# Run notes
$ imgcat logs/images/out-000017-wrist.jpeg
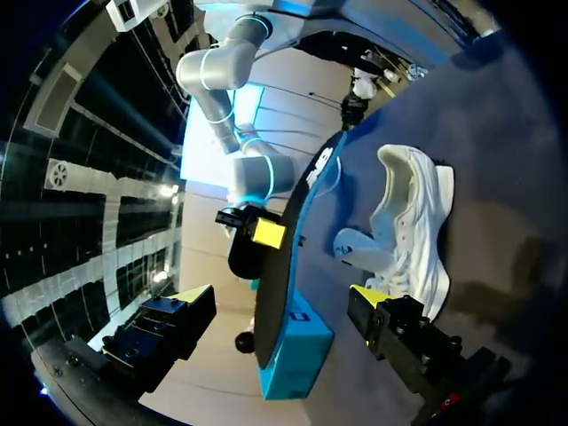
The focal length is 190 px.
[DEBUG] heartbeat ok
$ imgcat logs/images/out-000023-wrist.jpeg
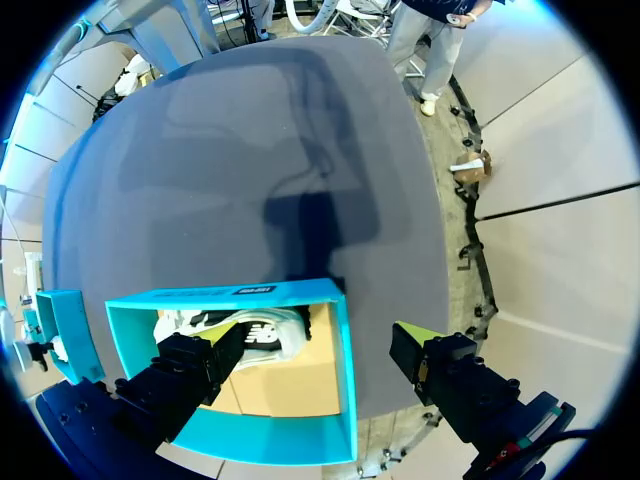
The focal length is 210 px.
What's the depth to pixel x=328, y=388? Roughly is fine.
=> 0.3 metres.
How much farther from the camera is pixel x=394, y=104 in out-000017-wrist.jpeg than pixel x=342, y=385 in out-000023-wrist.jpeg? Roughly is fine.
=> 0.1 metres.
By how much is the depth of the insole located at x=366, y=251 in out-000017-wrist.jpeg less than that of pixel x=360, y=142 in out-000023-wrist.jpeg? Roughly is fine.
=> 0.2 metres.
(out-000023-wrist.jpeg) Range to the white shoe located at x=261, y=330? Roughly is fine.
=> 0.3 metres.
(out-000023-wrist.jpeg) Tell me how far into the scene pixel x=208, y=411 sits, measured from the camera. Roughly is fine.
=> 0.3 metres.
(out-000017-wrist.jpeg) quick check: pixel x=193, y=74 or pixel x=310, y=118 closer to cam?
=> Pixel x=193, y=74.
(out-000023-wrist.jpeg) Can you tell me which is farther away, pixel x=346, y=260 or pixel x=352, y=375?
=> Pixel x=346, y=260.
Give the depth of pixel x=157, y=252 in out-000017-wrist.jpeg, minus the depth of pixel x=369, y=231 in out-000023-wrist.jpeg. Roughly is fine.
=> 5.2 metres.
